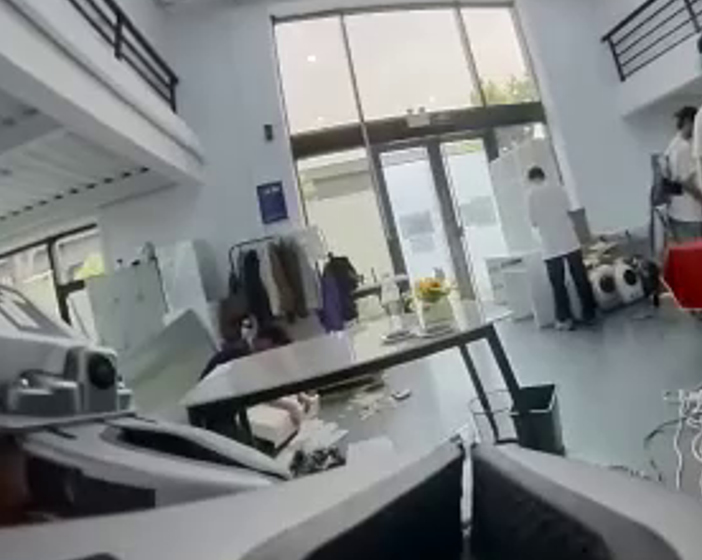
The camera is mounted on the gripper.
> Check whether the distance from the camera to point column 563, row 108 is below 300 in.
Yes.
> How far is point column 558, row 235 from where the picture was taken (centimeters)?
About 299 cm.
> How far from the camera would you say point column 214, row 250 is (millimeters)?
About 4469 mm.
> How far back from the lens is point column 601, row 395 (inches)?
About 70 in.
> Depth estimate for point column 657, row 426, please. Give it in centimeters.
About 130 cm.
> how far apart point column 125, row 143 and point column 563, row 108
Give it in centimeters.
About 510 cm.
